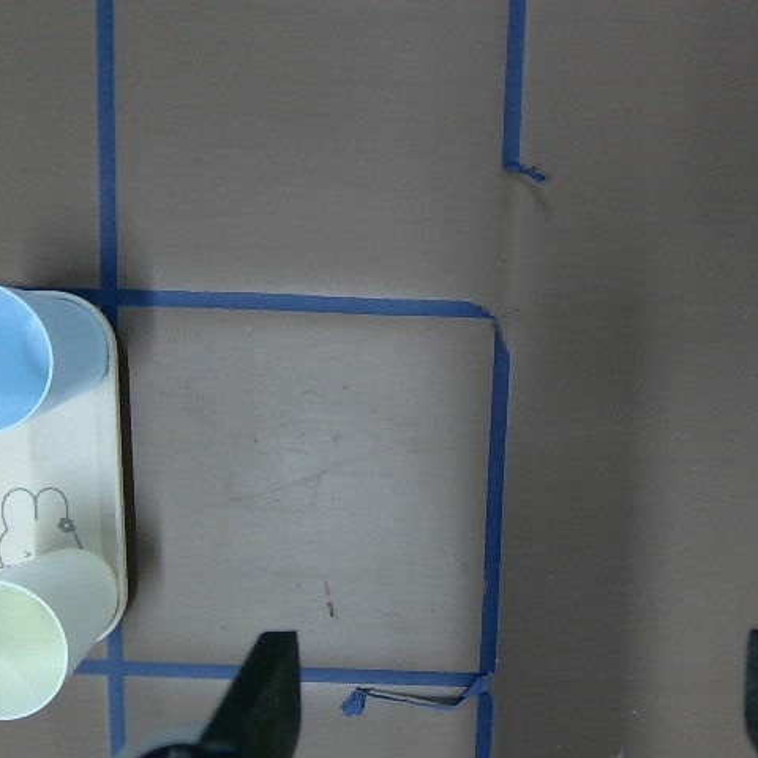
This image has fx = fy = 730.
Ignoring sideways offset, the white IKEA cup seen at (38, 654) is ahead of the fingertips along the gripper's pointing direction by 26.9 centimetres.
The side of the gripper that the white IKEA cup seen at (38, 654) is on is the left.
